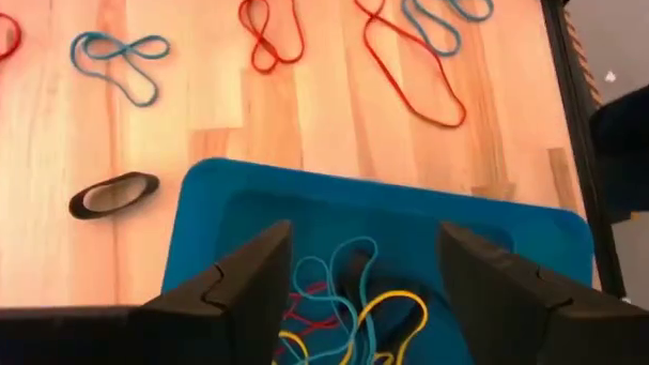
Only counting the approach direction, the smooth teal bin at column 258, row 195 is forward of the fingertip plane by 14.6 cm.
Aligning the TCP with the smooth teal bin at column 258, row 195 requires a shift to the left.
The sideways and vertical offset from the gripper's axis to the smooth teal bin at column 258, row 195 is 6.9 cm left and 4.9 cm down.
